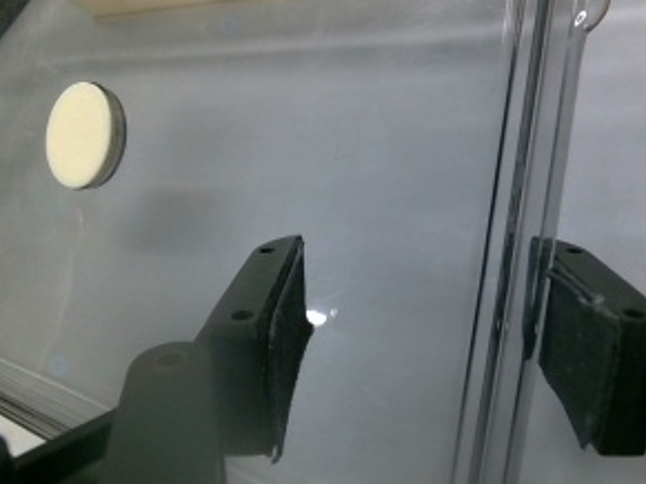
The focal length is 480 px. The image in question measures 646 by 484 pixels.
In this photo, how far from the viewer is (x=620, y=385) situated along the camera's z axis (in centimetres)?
7.0

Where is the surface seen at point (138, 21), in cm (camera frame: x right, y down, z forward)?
(-10.0, -12.1, 27.4)

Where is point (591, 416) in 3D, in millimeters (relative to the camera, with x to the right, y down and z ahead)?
(44, 29, 75)

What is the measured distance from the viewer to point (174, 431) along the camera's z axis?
6.0cm

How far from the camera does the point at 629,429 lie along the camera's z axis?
2.81 inches

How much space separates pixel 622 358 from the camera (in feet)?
0.22

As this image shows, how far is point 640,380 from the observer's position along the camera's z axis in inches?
2.70

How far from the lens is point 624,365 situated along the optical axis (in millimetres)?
68

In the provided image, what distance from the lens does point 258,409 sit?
0.08 metres

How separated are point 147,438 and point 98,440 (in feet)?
0.05

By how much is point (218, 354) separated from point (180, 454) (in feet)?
0.07

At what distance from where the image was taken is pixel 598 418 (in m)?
0.07

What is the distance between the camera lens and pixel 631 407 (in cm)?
7.0

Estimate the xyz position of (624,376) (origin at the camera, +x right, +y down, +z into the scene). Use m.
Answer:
(0.046, 0.021, 0.069)
